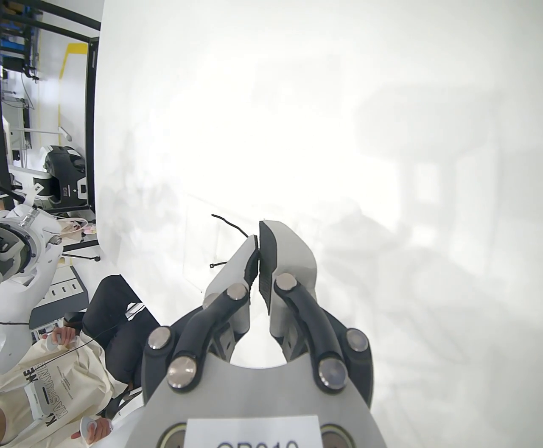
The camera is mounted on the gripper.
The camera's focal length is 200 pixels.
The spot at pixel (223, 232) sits 9.2 inches from the camera.
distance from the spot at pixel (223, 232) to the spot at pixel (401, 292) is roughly 7.0 inches
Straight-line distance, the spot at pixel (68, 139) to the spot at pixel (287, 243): 125.1 inches.
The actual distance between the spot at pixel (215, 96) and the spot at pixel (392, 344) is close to 10.9 inches.
